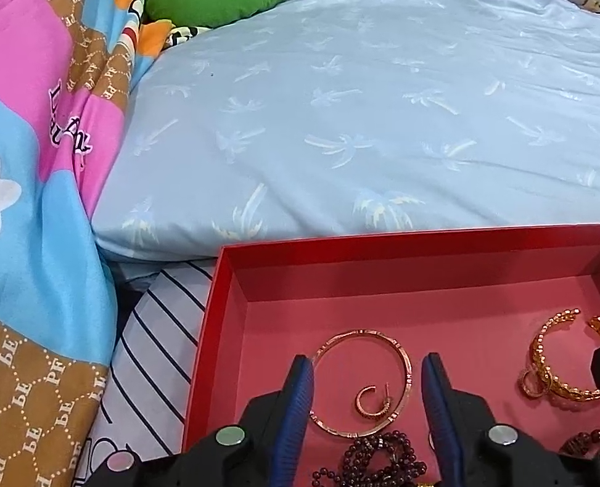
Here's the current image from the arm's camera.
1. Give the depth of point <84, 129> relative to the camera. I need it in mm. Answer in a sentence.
In camera coordinates, point <84, 129> has a depth of 296 millimetres.
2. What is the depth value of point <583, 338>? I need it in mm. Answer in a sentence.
Judging by eye, point <583, 338> is 169 millimetres from the camera.
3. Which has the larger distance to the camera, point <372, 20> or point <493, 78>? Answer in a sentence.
Of the two, point <372, 20> and point <493, 78>, the farther is point <372, 20>.
